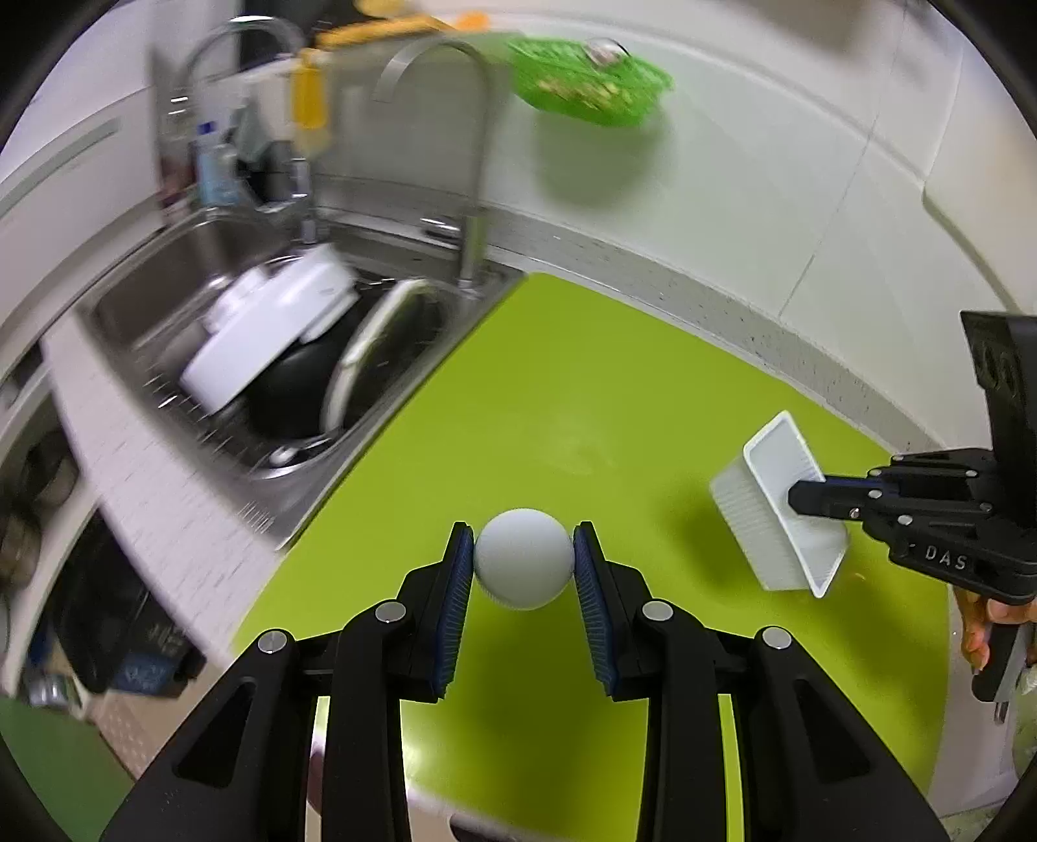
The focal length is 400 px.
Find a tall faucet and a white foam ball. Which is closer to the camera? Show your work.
Tall faucet: at (473, 226), depth ≈ 37.6 cm
White foam ball: at (524, 550), depth ≈ 11.6 cm
Depths: 11.6 < 37.6
Closer to the camera: white foam ball
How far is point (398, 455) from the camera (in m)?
0.284
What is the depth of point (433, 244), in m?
0.478
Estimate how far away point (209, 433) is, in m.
0.272
